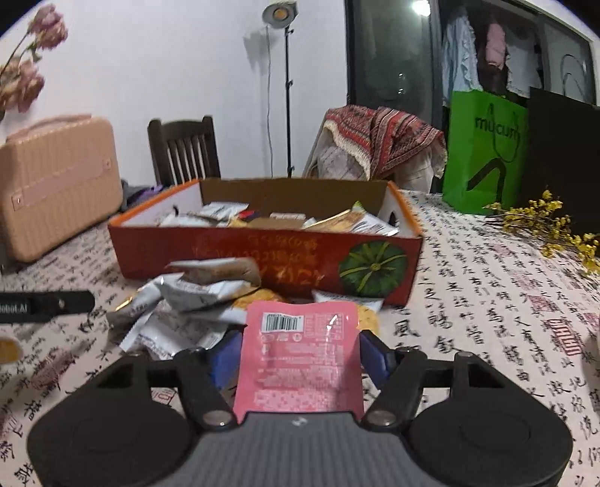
1. If I'm looking through this camera, how far away is the flat pink packet seen at (300, 359) (centimetres)? No need to be exact. Leave out the unit.
13
2. If I'm looking through this camera, how far away is the bench seen at (488, 299) (centimetres)? No need to be exact. Leave out the unit.
25
3. If I'm looking through this camera, how far away is the green bag seen at (483, 150) (centimetres)? No need to be exact. Leave out the unit.
44
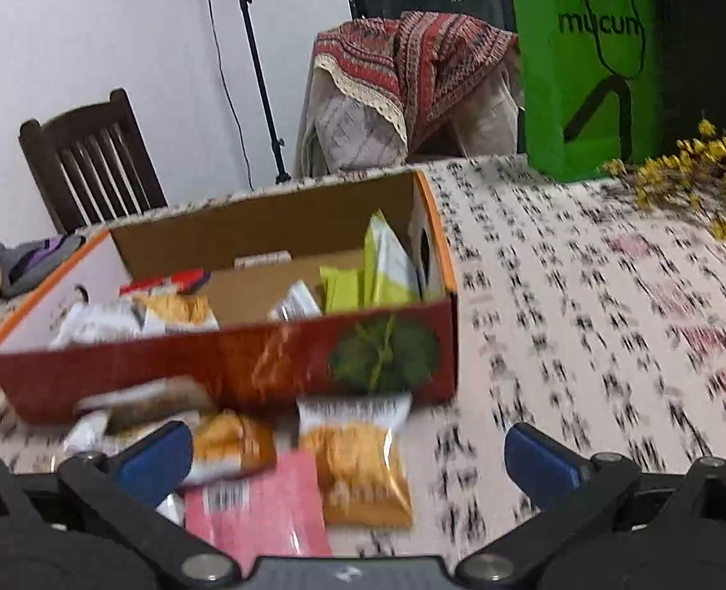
4. If I'm looking through this camera, how far away is the spot at (702, 481) (centimetres)? No need to be exact. Leave out the unit.
7
5. If I'm looking through this camera, how far away is the orange box seen at (221, 363) (centimetres)? No need to be exact. Leave out the unit.
25
6. If I'm looking through this camera, how far away is the tablecloth seen at (608, 331) (centimetres)? No need to be exact. Leave out the unit.
29
